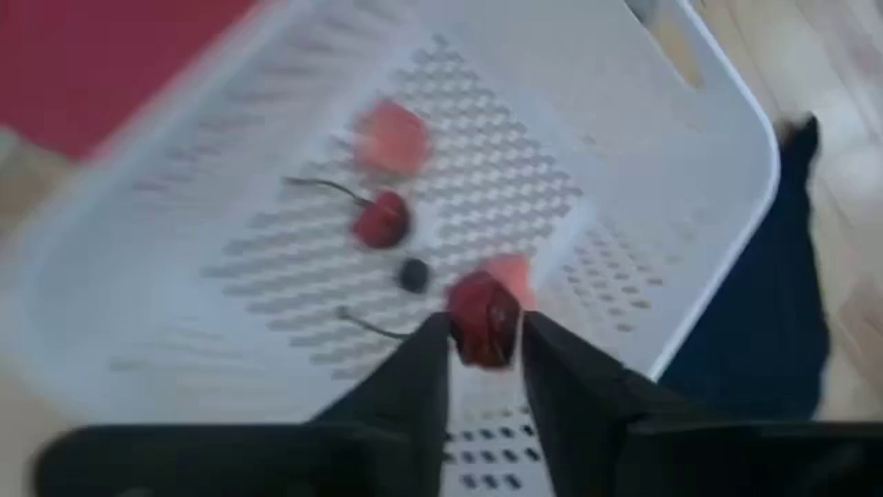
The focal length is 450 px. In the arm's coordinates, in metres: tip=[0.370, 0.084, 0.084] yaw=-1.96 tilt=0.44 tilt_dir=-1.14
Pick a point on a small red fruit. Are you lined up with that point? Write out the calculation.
Small red fruit: pixel (482, 316)
Spot straight below the gripper: (486, 327)
Offset right in the picture ≈ -0.002 m
Offset up in the picture ≈ 0.003 m
Picture right, in the arm's axes = (cos(yaw), sin(yaw)) = (cos(-1.96), sin(-1.96)) = (-0.379, -0.925)
Picture up, in the arm's axes = (-sin(yaw), cos(yaw)) = (0.925, -0.379)
Move = offset right × picture right + offset up × picture up = -0.002 × (-0.379, -0.925) + 0.003 × (0.925, -0.379) = (0.004, 0.001) m
New position = tip + move = (0.370, 0.084) + (0.004, 0.001) = (0.374, 0.085) m
Length of the move = √(0.004² + 0.001²) = 0.004 m
Lined up (within 0.02 m)? 0.004 < 0.02, so yes
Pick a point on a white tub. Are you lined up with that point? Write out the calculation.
White tub: pixel (718, 152)
Spot straight below the gripper: (486, 327)
Offset right in the picture ≈ 0.119 m
Offset up in the picture ≈ 0.056 m
Picture right, in the arm's axes = (cos(yaw), sin(yaw)) = (cos(-1.96), sin(-1.96)) = (-0.379, -0.925)
Picture up, in the arm's axes = (-sin(yaw), cos(yaw)) = (0.925, -0.379)
Move = offset right × picture right + offset up × picture up = 0.119 × (-0.379, -0.925) + 0.056 × (0.925, -0.379) = (0.007, -0.131) m
New position = tip + move = (0.370, 0.084) + (0.007, -0.131) = (0.377, -0.047) m
Length of the move = √(0.007² + (-0.131)²) = 0.131 m
Lined up (within 0.02 m)? 0.131 ≥ 0.02, so no
